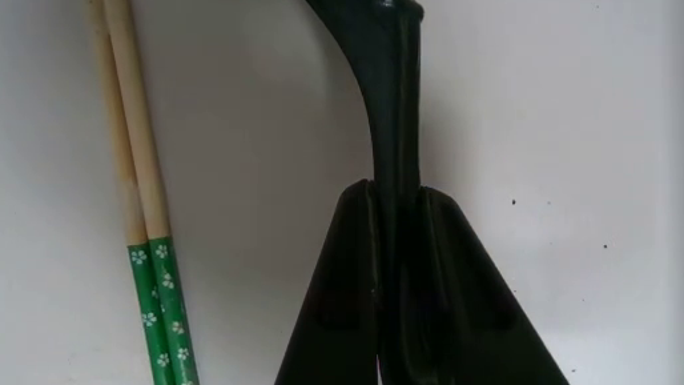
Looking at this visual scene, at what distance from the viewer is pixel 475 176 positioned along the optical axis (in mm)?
164

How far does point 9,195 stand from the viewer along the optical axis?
0.535 feet

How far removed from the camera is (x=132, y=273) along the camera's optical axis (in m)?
0.16

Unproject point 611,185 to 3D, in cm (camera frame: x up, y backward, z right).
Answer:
(0.3, -16.5, 10.5)

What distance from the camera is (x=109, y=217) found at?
6.48 inches

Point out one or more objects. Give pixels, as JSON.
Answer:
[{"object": "black utensil", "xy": [389, 77]}]

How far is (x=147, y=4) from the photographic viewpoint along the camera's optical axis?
0.17 meters

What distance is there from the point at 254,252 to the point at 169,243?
31 millimetres

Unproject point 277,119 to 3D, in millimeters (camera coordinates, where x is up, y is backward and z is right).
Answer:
(27, -165, -24)

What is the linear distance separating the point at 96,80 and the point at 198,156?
4.5 centimetres

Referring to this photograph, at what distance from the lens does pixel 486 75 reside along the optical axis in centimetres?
16.4

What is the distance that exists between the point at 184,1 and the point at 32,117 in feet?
0.23

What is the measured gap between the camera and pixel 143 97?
6.47 inches

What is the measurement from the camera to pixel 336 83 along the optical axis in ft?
0.54

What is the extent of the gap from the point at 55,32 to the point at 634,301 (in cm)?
24.1
